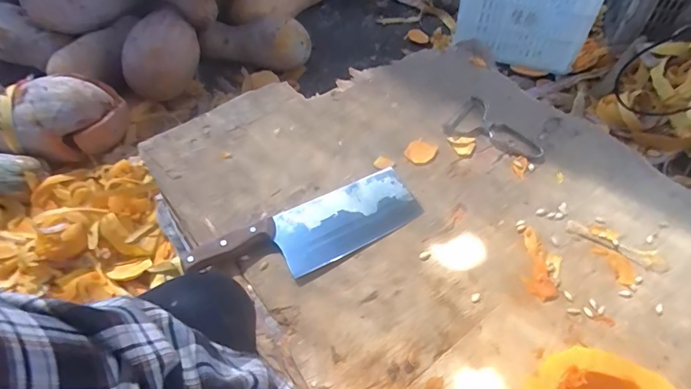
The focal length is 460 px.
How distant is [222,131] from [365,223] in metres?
0.273

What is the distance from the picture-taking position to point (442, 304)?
54.8cm

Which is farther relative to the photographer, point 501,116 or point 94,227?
point 94,227

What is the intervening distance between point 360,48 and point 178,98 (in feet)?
1.876

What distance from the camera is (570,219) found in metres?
0.629

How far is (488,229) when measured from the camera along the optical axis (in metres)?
0.616

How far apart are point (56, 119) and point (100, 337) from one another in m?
0.937

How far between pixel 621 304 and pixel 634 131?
2.654 ft

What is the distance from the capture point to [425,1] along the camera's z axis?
156.8cm

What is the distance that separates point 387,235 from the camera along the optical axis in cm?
60.8

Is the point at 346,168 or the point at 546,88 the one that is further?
the point at 546,88

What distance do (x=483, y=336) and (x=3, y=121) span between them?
1116mm

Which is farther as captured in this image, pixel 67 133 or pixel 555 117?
pixel 67 133

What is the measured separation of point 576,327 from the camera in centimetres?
53.7

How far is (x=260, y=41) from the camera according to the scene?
1.244 meters

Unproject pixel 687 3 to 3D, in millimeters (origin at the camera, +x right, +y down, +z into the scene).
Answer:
(953, -534, 1282)

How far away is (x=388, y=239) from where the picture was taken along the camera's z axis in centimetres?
60.5

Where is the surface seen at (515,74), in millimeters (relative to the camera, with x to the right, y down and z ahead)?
(497, -350, 1344)

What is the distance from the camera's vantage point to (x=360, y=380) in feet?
1.627

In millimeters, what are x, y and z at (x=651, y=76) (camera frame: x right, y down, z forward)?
(851, -329, 1279)

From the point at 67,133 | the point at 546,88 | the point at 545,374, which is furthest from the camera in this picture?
the point at 546,88

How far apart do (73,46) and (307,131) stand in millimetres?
918

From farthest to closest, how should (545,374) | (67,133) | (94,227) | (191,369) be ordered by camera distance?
(67,133)
(94,227)
(545,374)
(191,369)
